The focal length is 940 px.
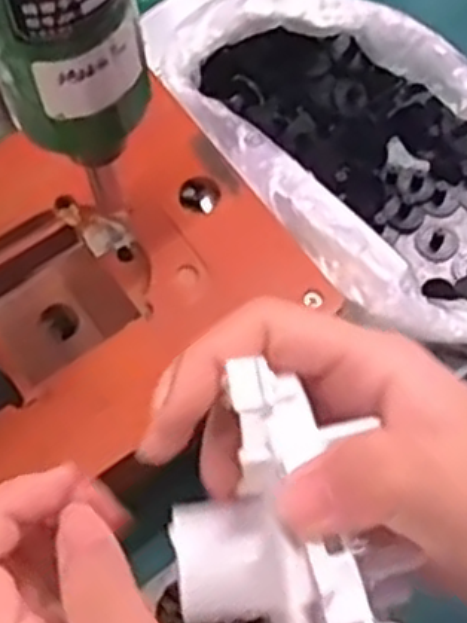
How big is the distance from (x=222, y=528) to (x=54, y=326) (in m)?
0.20

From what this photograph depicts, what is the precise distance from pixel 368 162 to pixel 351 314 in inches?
3.89

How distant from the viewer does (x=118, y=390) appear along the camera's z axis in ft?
1.19

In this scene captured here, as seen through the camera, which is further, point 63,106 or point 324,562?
point 63,106

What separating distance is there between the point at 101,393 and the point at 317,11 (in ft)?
0.72

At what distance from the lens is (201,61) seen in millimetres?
450

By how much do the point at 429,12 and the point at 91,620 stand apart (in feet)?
1.34

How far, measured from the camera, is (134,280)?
1.283 ft

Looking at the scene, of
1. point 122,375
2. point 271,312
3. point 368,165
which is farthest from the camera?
point 368,165

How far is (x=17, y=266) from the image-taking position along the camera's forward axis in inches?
16.39

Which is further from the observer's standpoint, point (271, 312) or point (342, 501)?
point (271, 312)

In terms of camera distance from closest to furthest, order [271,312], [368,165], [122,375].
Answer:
[271,312]
[122,375]
[368,165]

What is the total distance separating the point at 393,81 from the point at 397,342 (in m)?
0.26

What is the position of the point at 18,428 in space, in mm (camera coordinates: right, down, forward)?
(-81, 44, 356)

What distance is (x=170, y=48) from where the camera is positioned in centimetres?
43.9

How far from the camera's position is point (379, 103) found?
1.580 ft

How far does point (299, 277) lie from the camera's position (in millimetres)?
375

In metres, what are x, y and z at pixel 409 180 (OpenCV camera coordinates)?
(0.087, -0.065, 0.463)

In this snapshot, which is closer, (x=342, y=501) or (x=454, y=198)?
(x=342, y=501)

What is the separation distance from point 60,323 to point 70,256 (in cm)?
3.0

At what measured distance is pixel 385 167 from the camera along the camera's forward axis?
0.46 metres

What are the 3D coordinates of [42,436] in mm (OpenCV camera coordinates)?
(-72, 46, 354)

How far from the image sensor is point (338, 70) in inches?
18.89
